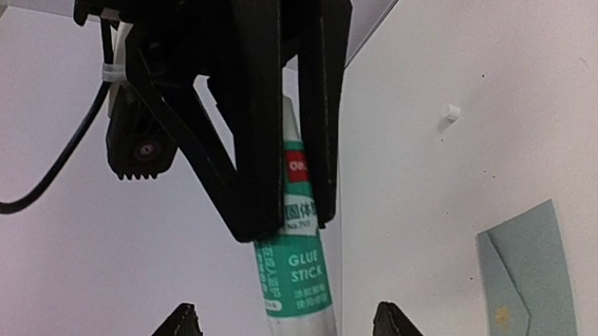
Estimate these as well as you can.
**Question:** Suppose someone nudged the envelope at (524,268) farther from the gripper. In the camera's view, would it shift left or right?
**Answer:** right

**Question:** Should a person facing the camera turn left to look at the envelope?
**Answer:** yes

